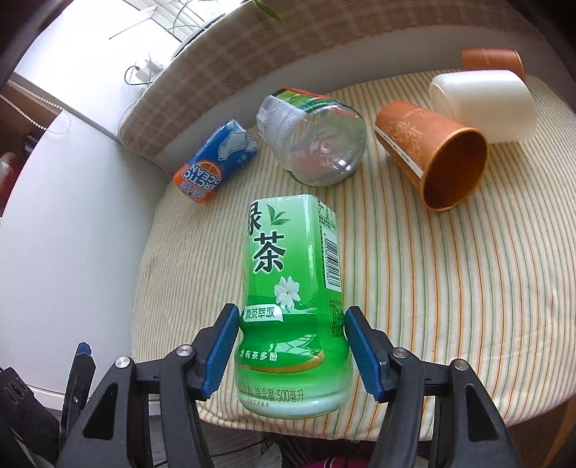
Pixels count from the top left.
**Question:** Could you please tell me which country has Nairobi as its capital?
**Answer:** Nairobi is the capital of Kenya.

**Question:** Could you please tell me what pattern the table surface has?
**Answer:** Thin stripes

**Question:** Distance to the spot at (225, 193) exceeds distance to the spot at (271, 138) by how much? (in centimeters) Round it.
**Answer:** 13

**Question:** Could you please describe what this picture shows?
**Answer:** A black two-fingered gripper is holding a green container with Chinese characters on its label, above a striped table surface where a blue and orange can, a clear container, a white cylindrical object and brown cup-like objects are lying.

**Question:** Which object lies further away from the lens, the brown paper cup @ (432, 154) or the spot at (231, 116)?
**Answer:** spot at (231, 116)

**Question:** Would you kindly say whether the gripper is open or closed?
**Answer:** The gripper is closed around an object.

